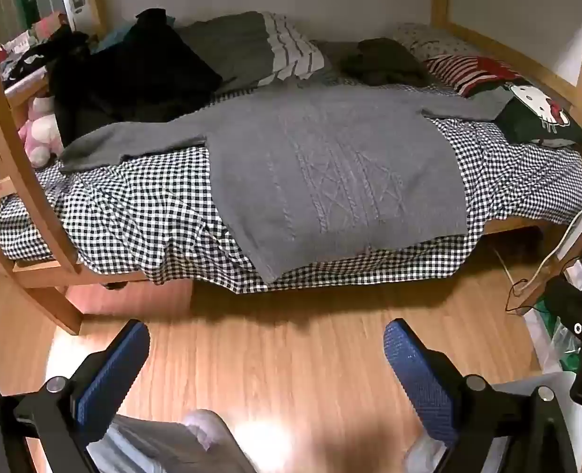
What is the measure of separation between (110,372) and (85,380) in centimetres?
1.0

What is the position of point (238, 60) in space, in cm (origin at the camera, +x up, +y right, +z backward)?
(61.8, -17.2, -86.1)

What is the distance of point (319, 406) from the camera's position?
2.260ft

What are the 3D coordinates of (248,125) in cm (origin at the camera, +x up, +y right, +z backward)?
(25.8, -9.6, -63.1)

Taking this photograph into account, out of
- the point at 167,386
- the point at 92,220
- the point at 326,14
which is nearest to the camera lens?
the point at 92,220

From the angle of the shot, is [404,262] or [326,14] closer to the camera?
[404,262]

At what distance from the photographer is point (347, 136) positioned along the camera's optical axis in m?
0.606

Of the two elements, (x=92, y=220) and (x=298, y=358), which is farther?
(x=298, y=358)

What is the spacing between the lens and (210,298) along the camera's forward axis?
36.39 inches

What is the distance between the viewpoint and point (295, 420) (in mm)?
664

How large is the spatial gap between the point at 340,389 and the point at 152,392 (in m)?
0.555

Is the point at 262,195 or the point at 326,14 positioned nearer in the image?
the point at 262,195

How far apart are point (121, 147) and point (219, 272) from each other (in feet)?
1.327

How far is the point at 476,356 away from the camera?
0.732 meters

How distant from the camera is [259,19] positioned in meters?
1.129

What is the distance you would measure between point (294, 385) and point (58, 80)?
3.767 feet

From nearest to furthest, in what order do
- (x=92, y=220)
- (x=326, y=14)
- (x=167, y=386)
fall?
1. (x=92, y=220)
2. (x=167, y=386)
3. (x=326, y=14)

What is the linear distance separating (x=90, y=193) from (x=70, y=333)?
0.671 m

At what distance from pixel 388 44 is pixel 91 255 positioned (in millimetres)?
1211

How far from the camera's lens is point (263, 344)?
816 millimetres

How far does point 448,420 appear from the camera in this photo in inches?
2.50

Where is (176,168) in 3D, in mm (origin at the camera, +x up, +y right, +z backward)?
(144, -236, -557)

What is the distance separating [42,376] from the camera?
0.680m
